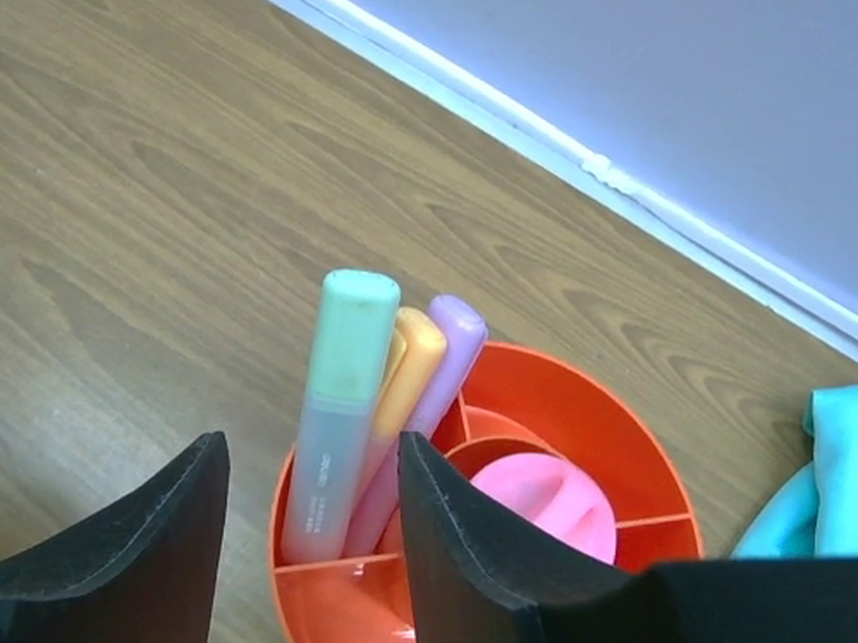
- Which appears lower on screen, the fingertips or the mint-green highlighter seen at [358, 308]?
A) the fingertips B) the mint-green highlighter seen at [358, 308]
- A
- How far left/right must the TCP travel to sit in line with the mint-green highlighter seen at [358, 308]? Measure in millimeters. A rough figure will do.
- right 12 mm
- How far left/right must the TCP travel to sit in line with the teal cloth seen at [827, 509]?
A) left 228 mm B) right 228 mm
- B
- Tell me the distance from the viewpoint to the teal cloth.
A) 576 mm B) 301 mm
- B
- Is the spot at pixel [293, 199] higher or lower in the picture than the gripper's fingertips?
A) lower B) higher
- B
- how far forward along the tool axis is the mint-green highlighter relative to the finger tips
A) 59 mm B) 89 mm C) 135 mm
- A
